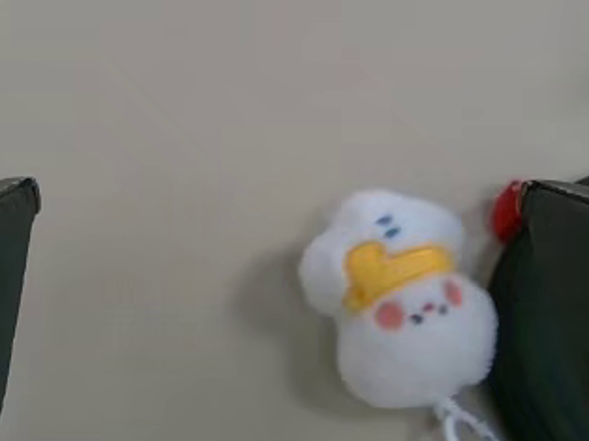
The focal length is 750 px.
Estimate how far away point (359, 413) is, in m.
0.22
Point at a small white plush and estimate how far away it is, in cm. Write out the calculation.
Position in the image: (400, 295)
Edges: (354, 194), (445, 400)
Size in the image = √((445 − 354)² + (400 − 194)²) = 225 px
True size ≈ 6.9 cm
Depth = focal length × true size ÷ size in the image = 750 × 6.9 ÷ 225 = 23.0 cm
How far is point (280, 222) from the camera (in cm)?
27.0
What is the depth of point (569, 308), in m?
0.09
